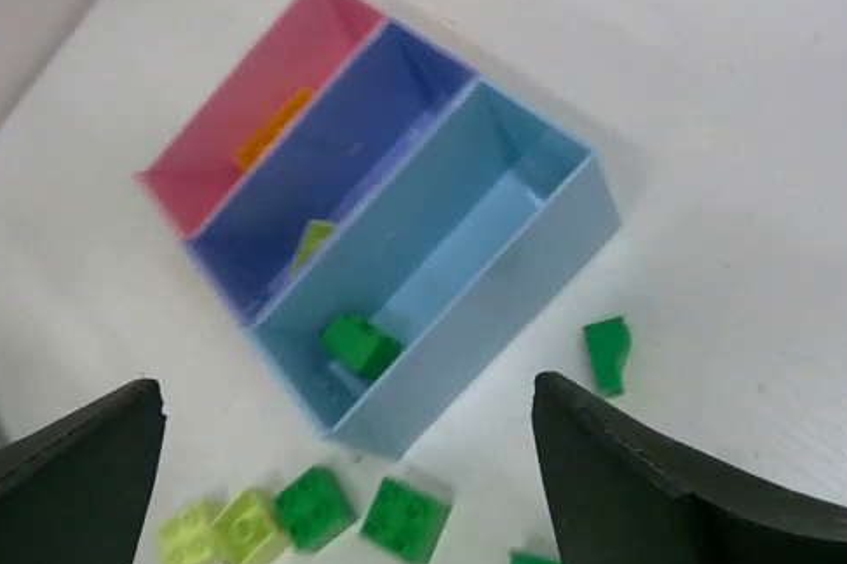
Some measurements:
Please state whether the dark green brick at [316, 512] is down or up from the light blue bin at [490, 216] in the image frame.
Down
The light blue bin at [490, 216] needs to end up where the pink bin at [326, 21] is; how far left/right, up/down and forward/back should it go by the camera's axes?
Left by 9.2 centimeters, up by 12.8 centimeters, forward by 5.3 centimeters
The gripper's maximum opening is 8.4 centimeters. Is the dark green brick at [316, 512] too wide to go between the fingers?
No
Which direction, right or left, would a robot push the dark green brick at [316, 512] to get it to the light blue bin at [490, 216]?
Right
